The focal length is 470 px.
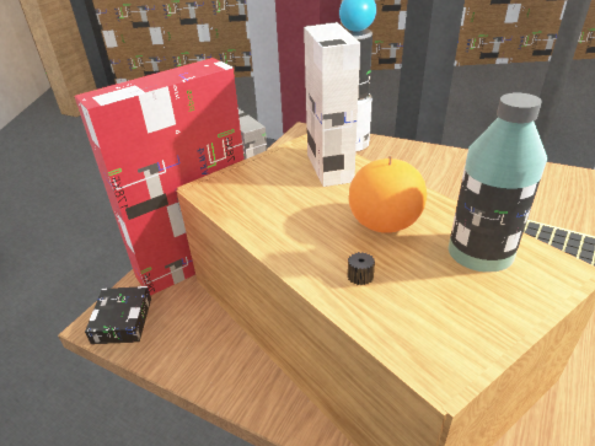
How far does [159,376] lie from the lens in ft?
1.861

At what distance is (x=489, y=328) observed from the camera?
0.408 metres

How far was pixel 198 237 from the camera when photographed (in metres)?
0.616

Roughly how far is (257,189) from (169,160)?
12.0 centimetres

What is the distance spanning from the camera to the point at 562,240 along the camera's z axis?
28.62 inches

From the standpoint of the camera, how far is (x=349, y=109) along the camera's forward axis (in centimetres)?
54.7

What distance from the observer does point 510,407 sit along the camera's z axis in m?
0.454

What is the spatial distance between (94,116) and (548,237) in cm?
65.3

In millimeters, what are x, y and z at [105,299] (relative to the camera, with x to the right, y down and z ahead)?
(-270, 107, 642)

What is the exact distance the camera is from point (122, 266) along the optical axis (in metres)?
2.116

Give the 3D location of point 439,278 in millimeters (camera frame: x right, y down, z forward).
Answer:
(135, 53, 459)

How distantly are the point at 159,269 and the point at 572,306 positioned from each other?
50.2 cm

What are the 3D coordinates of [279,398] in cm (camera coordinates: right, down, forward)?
(-2.1, 20.4, 53.9)

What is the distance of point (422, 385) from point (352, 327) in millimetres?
76

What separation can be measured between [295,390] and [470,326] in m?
0.230

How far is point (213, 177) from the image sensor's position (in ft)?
2.073

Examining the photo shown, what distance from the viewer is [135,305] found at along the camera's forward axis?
63.1 centimetres
